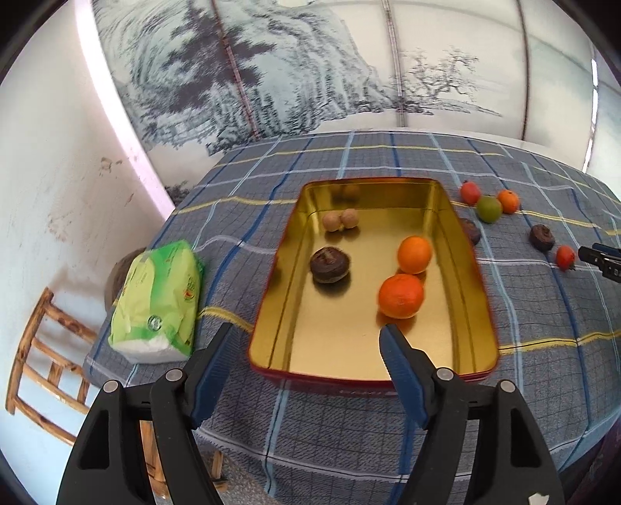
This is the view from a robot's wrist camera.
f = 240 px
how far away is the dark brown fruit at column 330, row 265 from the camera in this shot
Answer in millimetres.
Approximately 226 mm

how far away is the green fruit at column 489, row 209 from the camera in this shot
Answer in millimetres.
Approximately 237 mm

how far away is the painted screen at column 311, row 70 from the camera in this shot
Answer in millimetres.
Approximately 546 mm

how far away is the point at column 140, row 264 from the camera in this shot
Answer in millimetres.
Approximately 230 mm

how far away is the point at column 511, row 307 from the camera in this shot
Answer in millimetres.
Approximately 172 mm

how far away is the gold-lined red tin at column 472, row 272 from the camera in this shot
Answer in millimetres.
Approximately 171 mm

